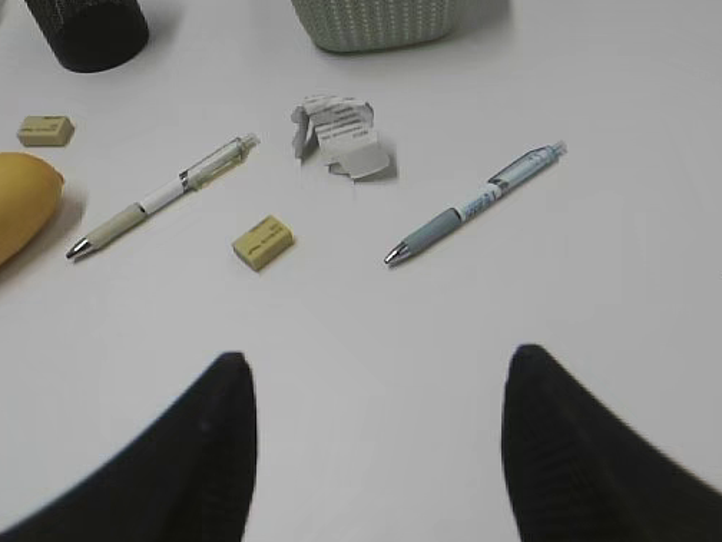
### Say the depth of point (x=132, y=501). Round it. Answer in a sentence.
Looking through the camera, point (x=132, y=501) is about 8cm away.

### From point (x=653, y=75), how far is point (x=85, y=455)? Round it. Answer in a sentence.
The straight-line distance between point (x=653, y=75) and point (x=85, y=455) is 43cm.

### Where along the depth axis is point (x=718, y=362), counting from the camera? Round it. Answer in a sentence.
The z-distance from the camera to point (x=718, y=362) is 35cm.

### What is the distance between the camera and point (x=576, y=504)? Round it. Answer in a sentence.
Seen from the camera, point (x=576, y=504) lies at a depth of 8cm.

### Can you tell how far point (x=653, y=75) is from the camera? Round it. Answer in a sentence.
The z-distance from the camera to point (x=653, y=75) is 48cm.

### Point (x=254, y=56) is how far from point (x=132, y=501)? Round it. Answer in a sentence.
The distance from point (x=132, y=501) to point (x=254, y=56) is 51cm.

